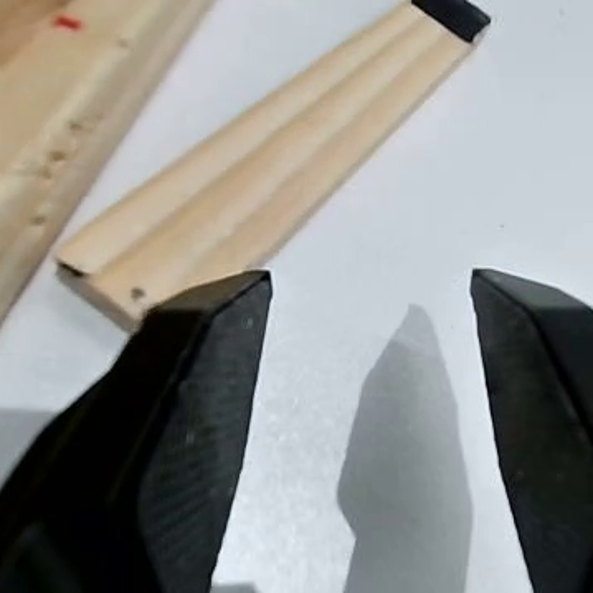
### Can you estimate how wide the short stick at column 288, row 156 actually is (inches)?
Probably around 1.2 inches.

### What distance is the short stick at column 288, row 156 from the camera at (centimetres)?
Depth: 12.2 centimetres.

